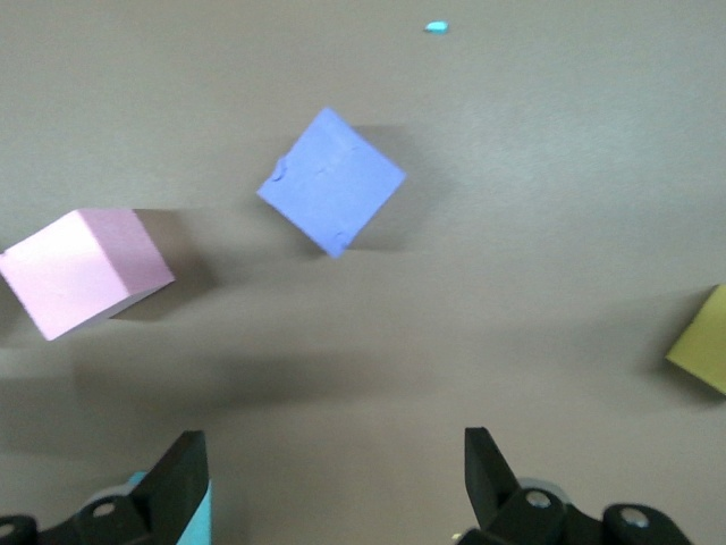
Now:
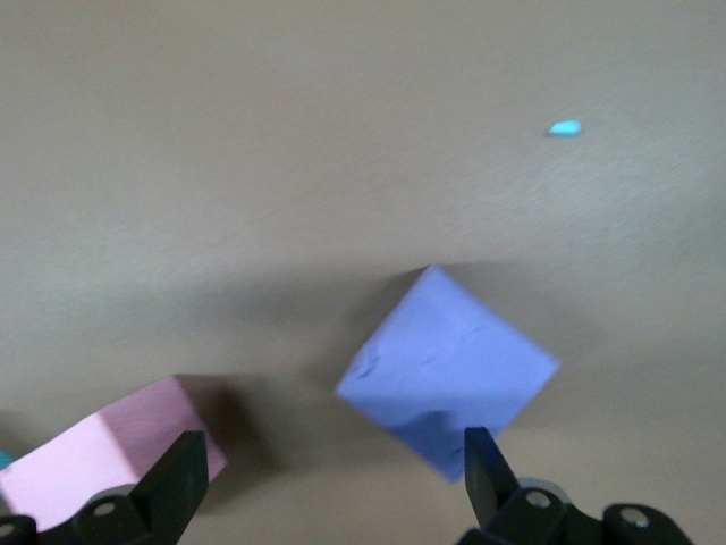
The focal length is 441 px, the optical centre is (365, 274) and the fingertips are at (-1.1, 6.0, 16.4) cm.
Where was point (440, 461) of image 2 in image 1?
[327, 242]
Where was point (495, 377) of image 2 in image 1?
[364, 182]
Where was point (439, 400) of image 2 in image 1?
[327, 198]
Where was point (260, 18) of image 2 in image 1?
out of view
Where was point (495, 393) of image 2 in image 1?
[364, 193]
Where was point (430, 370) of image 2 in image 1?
[322, 177]
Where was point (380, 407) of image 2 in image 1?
[287, 203]
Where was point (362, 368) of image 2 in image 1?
[276, 175]
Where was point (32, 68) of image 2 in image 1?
out of view
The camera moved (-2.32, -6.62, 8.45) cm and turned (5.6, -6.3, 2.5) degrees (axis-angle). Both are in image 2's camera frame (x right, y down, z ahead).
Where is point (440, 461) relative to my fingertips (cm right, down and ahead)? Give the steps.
Match in image 1: (327, 242)
Lens distortion: small
With the camera's turn undone = (327, 242) rotated by (-5.6, 6.3, -2.5) degrees = (375, 286)
Parallax in y = 286 - 461 = -175 px
Pixels from centre = 286 - 274 = 12 px
Depth = (focal length × move down - pixels from centre × move ahead) / parallax = (441 × (-6.62) - 12 × 8.45) / (-175) = (-2919.42 - 101.4) / (-175) = -3020.82 / (-175) = 17.3 cm
Right of the camera = (x - centre x) × depth / focal length = (440 - 365) × 17.3 / 441 = 2.9 cm
Down from the camera = (y - centre y) × depth / focal length = (461 - 274) × 17.3 / 441 = 7.3 cm
From the fingertips = (right, down, depth) - fingertips = (2.9, 7.3, 17.3) - (-1.1, 6.0, 16.4) = (4.0, 1.3, 0.9) cm
Would the fingertips close on that exact spot? maybe
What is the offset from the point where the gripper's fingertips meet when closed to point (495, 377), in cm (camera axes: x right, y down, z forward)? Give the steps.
Match in image 1: (364, 182)
Lens distortion: small
With the camera's turn undone = (364, 182) rotated by (-5.6, 6.3, -2.5) degrees = (409, 225)
Parallax in y = 225 - 377 = -152 px
Pixels from centre = 225 - 274 = -49 px
Depth = (focal length × move down - pixels from centre × move ahead) / parallax = (441 × (-6.62) - (-49) × 8.45) / (-152) = (-2919.42 - (-414.05)) / (-152) = -2505.37 / (-152) = 16.5 cm
Right of the camera = (x - centre x) × depth / focal length = (495 - 365) × 16.5 / 441 = 4.9 cm
Down from the camera = (y - centre y) × depth / focal length = (377 - 274) × 16.5 / 441 = 3.9 cm
From the fingertips = (right, down, depth) - fingertips = (4.9, 3.9, 16.5) - (-1.1, 6.0, 16.4) = (6.0, -2.1, 0.1) cm
Would the fingertips close on that exact spot? no
